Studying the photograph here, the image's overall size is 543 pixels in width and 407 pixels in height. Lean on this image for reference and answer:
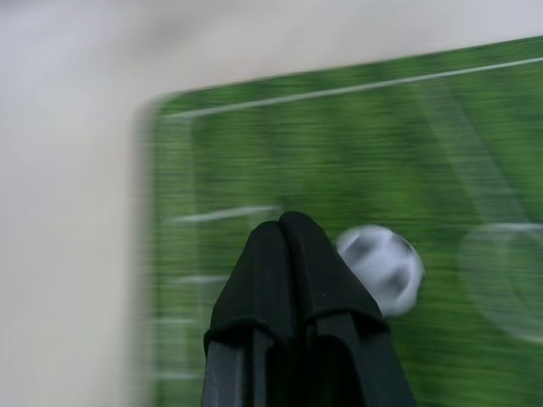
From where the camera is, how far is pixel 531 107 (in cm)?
13.9

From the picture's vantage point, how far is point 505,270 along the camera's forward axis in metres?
0.110

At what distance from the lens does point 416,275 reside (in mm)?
101

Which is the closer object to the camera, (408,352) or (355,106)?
(408,352)

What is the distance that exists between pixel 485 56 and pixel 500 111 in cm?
3.3

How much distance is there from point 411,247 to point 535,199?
0.183ft

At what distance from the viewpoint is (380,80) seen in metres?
0.151

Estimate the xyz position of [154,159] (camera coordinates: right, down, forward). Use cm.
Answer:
(-4.7, -1.8, 14.1)

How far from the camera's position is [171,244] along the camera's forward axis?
12.4 cm

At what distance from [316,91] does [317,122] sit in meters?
0.018

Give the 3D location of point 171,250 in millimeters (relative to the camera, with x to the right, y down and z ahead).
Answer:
(-35, 17, 123)

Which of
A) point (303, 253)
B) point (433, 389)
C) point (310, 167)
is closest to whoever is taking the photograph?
point (303, 253)

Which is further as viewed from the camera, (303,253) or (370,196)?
(370,196)

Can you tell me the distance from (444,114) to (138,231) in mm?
134

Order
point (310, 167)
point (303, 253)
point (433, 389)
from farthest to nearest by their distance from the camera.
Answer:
point (310, 167) → point (433, 389) → point (303, 253)

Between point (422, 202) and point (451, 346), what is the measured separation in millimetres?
49

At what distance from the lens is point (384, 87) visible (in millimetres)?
149

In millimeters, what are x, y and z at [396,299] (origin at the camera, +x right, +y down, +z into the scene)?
(38, 28, 97)

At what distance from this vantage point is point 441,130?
0.137 metres

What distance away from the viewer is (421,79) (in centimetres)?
15.0

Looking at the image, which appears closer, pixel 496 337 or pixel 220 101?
pixel 496 337

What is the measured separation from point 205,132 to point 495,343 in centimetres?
12.9

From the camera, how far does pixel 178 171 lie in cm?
13.7
